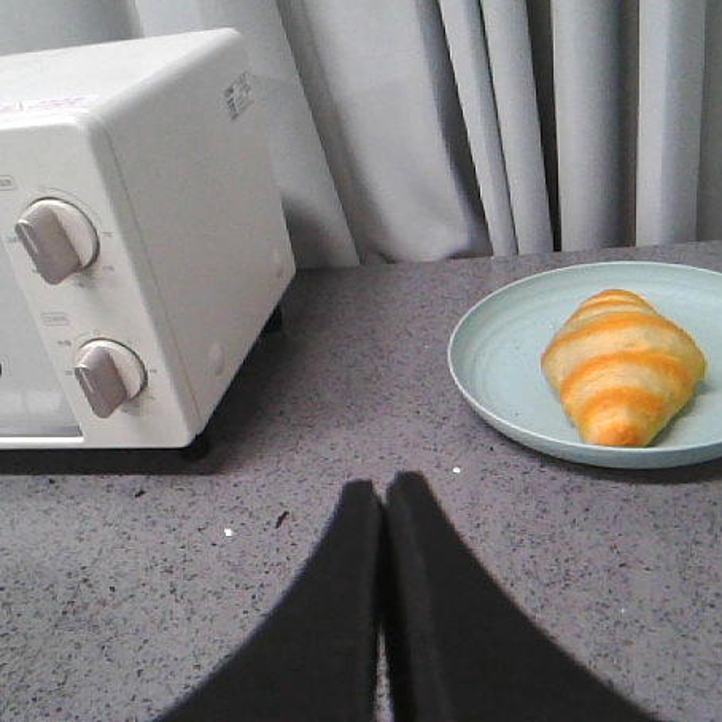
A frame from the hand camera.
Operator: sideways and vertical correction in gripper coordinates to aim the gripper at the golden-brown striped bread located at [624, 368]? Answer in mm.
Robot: right: 123, down: 89
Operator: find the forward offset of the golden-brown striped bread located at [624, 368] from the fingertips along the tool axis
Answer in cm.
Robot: 26.2
